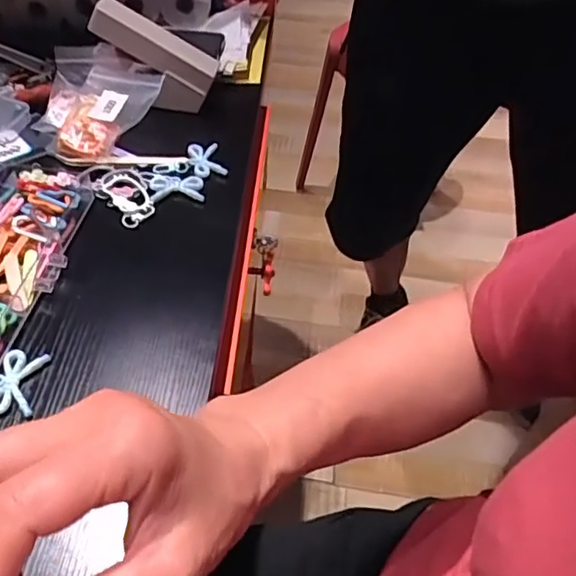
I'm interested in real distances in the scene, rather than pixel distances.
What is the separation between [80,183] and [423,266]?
1131mm

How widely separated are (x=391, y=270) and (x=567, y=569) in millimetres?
976

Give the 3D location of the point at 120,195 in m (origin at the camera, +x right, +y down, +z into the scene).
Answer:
(-0.139, -0.076, 0.472)

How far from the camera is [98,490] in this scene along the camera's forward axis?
0.187 m

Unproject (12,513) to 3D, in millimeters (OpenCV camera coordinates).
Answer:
(-86, 70, 174)

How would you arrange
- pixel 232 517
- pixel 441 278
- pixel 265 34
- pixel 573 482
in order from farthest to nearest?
pixel 441 278 > pixel 265 34 > pixel 573 482 > pixel 232 517

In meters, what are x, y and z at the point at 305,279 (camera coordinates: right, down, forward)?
(0.035, -0.020, 1.446)

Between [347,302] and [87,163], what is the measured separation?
95.8 cm

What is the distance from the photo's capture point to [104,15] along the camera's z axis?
528 mm

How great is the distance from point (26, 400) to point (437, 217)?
1373 millimetres

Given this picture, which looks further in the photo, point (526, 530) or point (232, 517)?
point (526, 530)

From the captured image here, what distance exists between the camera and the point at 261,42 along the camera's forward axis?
0.669 meters

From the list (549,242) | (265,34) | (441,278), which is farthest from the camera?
(441,278)

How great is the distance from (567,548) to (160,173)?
400mm

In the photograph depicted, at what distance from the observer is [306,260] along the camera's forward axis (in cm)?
148.2

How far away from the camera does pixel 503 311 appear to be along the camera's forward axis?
0.341 meters

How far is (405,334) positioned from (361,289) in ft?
3.526

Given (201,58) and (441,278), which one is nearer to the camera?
(201,58)

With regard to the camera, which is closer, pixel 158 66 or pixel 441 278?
pixel 158 66

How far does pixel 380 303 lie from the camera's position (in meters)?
1.252

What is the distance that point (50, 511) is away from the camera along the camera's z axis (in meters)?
0.176

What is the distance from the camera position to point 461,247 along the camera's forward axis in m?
1.516

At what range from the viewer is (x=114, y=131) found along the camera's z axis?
52.0 centimetres
